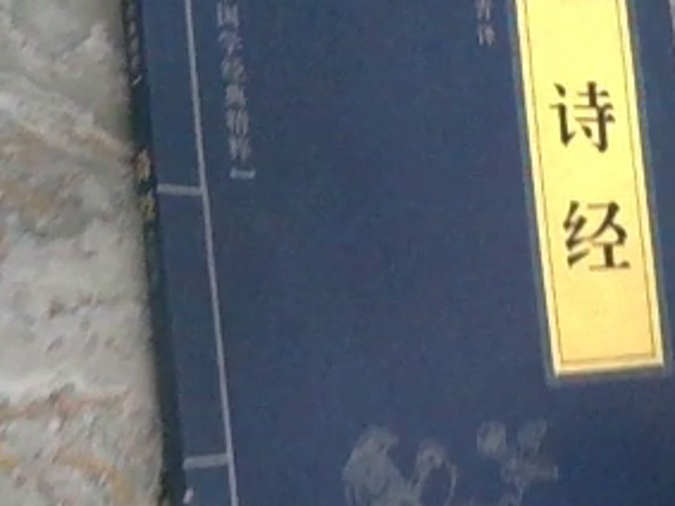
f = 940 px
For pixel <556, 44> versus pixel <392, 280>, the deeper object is pixel <556, 44>.
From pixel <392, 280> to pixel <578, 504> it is 6.7 cm.
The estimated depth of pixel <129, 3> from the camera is 18.8 cm.
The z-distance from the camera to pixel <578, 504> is 20.4 cm.
